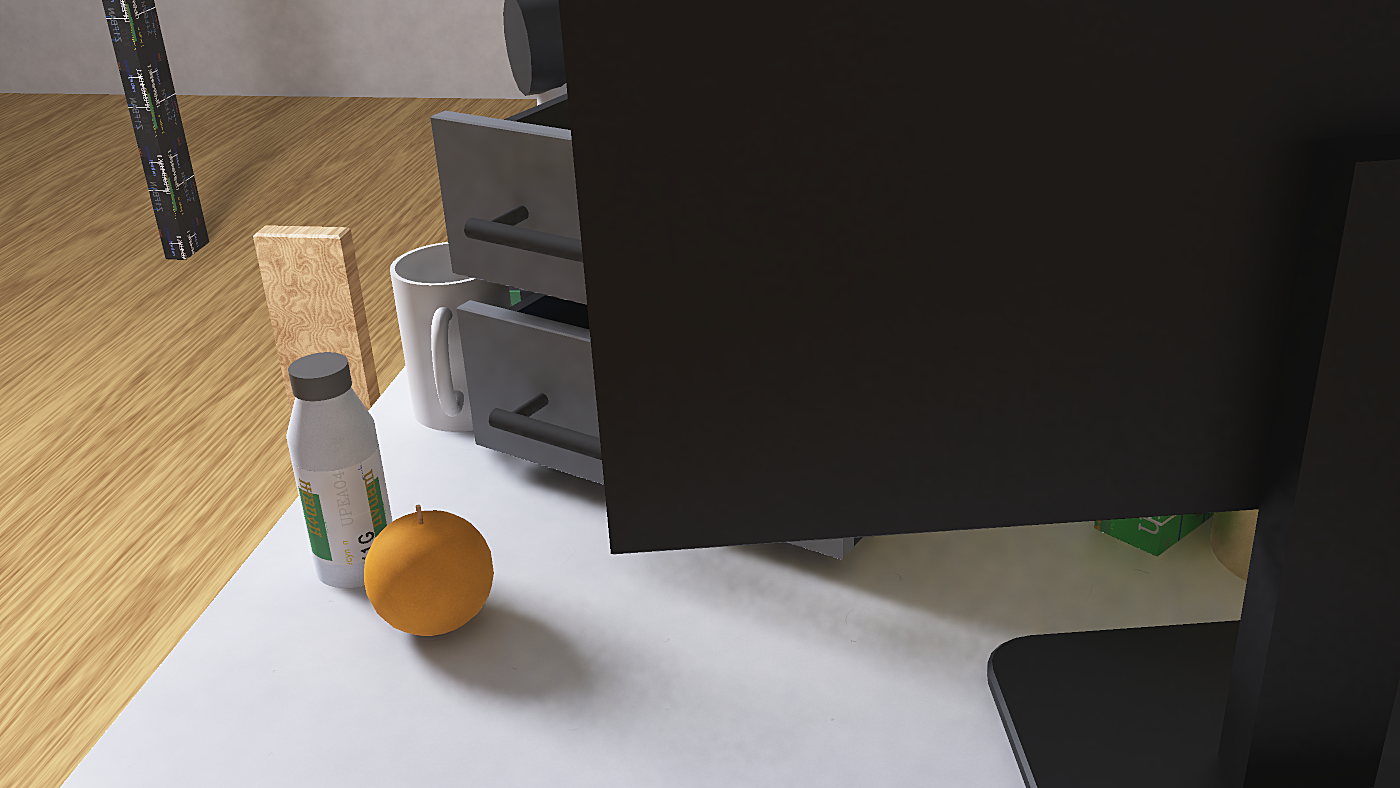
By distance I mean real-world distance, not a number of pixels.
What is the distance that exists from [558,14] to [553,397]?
37.0cm

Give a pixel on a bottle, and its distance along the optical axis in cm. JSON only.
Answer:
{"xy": [336, 468], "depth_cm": 70.8}

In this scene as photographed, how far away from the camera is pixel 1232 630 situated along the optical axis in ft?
2.161

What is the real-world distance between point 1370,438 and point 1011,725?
20.5 centimetres

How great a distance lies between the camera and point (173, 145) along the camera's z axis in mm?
3192

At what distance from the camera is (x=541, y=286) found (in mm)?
750

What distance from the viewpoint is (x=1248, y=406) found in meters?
0.509

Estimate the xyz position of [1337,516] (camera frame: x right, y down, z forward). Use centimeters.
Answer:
(23.2, 4.5, 50.1)

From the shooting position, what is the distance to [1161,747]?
591 mm

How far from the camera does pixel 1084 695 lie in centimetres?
62.3

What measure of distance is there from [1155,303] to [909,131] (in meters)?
0.112

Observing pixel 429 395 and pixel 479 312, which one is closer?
pixel 479 312

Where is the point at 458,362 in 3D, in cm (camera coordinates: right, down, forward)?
(-15.2, -2.0, 86.7)

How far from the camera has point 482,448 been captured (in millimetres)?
870

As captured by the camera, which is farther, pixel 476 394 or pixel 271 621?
pixel 476 394

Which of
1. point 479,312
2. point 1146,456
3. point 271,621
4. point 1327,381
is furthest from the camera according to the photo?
point 479,312

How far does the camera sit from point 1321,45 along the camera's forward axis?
0.447 m

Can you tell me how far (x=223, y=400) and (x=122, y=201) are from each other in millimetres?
1345
